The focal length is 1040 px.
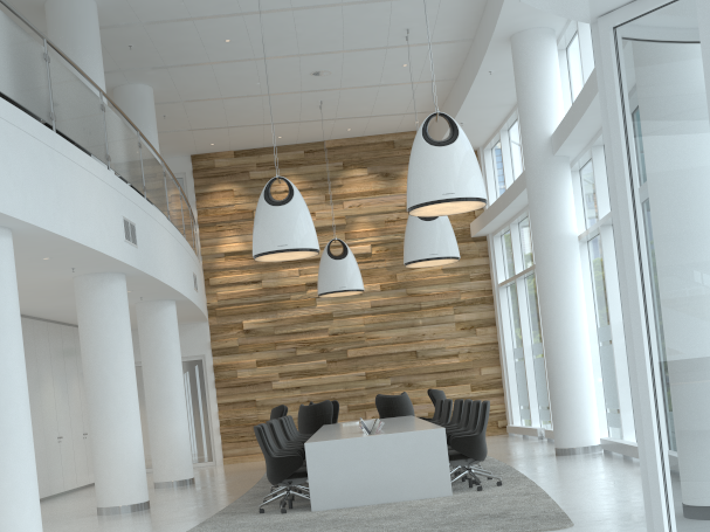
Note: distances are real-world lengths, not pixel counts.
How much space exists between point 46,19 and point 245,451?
35.5ft

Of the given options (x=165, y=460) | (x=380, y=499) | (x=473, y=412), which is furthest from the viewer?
(x=165, y=460)

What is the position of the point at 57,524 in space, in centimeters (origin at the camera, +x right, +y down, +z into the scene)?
(-366, 318, 1264)

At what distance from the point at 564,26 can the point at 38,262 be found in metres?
8.12

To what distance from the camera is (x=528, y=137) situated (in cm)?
1519

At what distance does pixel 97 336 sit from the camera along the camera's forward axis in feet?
43.9

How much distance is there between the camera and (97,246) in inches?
464

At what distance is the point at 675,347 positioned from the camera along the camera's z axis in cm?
547

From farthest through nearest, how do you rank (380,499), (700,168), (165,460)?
(165,460) → (380,499) → (700,168)

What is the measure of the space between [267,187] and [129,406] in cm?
335

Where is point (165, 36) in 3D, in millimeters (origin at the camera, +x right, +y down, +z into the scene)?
(-2760, -3321, 15747)

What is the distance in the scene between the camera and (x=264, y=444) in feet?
36.1

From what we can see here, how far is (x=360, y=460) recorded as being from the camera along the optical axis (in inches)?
426

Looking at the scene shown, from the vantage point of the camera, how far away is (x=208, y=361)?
22.3m

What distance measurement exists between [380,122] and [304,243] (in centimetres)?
884

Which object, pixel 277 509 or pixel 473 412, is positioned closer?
pixel 277 509

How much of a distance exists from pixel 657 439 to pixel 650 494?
31 centimetres

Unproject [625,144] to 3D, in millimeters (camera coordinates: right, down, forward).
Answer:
(1485, -664, 5747)

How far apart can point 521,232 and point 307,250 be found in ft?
26.3

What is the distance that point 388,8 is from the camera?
15502 mm

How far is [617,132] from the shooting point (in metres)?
5.76

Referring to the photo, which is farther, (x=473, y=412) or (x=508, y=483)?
(x=473, y=412)

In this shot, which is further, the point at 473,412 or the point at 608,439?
the point at 608,439
